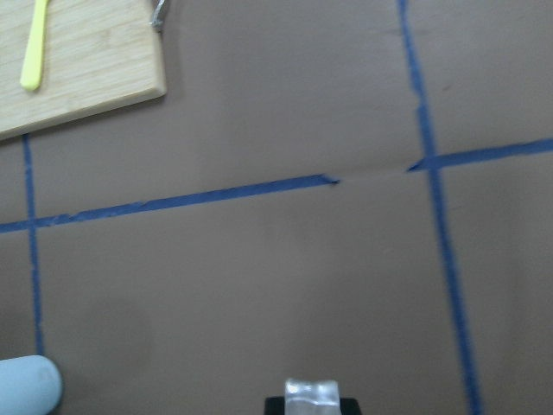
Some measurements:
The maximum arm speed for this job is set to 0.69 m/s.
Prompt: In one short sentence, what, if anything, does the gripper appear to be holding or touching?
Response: A small, pale, shiny object appears to be between the gripper's dark jaws.

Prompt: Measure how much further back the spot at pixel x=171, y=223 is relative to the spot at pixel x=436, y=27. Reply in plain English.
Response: The front-to-back separation from the spot at pixel x=436, y=27 back to the spot at pixel x=171, y=223 is 55 mm.

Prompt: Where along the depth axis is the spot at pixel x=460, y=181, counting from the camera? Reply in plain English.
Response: The depth at the spot at pixel x=460, y=181 is 301 mm.

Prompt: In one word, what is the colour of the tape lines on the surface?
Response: Blue

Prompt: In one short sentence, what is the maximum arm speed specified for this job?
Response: The maximum arm speed is 0.69 m/s.

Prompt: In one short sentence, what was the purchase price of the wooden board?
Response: The price of the wooden board cannot be determined from the photo.

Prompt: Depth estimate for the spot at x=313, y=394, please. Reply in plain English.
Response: The spot at x=313, y=394 sits 150 mm from the camera.

